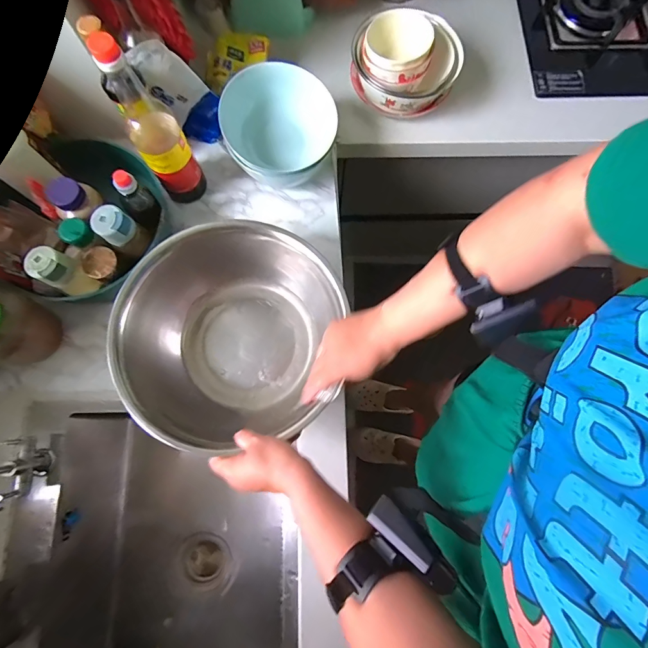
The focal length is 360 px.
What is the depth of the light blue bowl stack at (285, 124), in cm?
64.8
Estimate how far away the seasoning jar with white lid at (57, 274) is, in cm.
56.1
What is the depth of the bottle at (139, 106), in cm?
55.2
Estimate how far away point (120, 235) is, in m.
0.526
